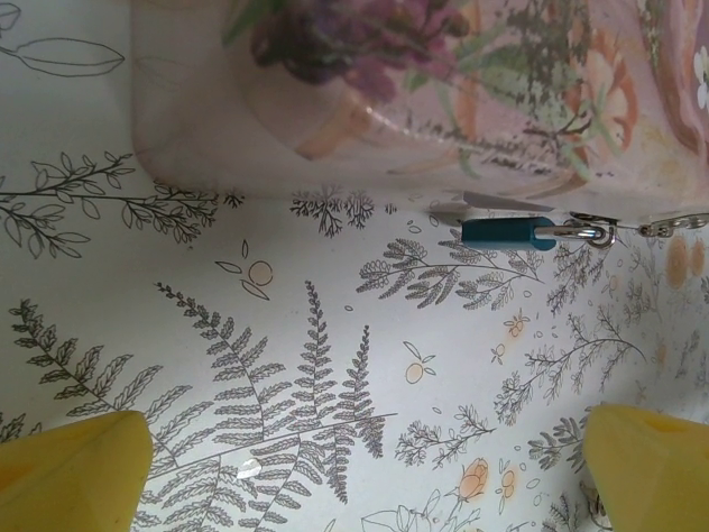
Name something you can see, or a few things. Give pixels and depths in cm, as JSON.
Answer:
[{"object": "padlock", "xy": [506, 231], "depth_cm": 14.4}, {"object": "pink tin", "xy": [422, 99], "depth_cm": 4.4}]

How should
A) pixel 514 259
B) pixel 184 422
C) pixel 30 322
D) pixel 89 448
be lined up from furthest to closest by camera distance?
1. pixel 514 259
2. pixel 184 422
3. pixel 30 322
4. pixel 89 448

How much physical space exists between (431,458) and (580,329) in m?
0.119

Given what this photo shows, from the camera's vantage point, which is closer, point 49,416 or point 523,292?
point 49,416

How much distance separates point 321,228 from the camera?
0.454 ft

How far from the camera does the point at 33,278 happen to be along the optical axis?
9.7 centimetres

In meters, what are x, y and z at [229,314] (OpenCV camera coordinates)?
(-0.035, 0.014, 0.123)

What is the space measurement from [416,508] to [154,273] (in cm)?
13.4

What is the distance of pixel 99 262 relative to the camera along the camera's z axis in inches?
4.09

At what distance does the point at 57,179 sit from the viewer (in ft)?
0.322

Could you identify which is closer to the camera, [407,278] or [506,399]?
[407,278]

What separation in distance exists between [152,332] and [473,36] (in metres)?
0.100

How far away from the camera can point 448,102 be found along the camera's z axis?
46 millimetres

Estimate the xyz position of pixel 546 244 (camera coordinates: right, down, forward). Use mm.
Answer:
(64, -7, 144)

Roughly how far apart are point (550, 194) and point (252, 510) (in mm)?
121

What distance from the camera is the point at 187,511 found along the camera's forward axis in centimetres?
11.9

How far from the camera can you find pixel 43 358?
0.099 meters

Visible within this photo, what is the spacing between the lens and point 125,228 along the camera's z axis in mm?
107
